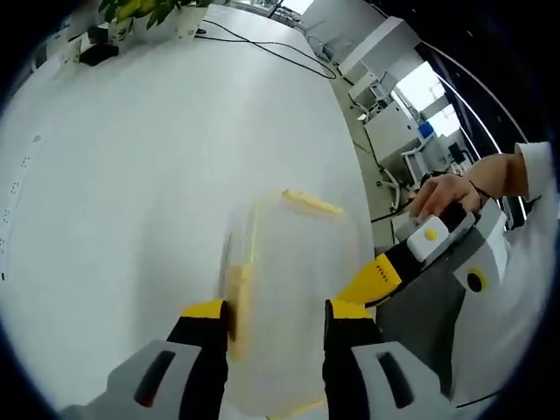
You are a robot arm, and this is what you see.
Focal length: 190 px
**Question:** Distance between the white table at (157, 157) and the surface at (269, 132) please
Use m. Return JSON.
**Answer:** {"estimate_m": 0.165}

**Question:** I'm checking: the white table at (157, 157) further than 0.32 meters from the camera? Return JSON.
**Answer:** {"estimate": false}

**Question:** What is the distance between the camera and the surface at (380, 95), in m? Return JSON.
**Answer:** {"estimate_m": 2.320}

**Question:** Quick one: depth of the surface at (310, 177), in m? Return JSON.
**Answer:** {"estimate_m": 0.270}

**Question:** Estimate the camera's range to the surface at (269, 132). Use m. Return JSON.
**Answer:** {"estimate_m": 0.262}

